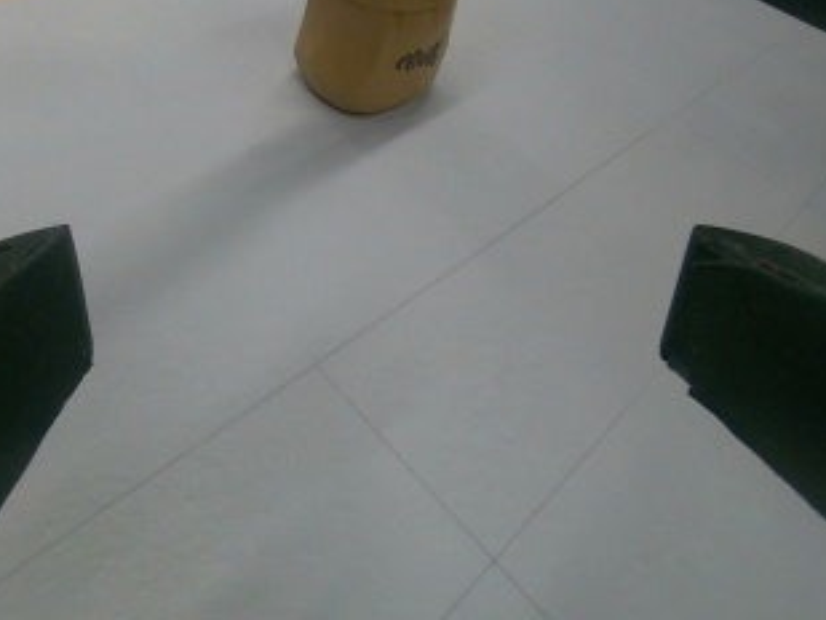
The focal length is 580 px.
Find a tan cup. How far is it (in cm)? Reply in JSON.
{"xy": [378, 46], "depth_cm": 28.6}
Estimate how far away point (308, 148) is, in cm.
29.9
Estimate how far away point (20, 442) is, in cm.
7.0
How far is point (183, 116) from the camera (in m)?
0.299
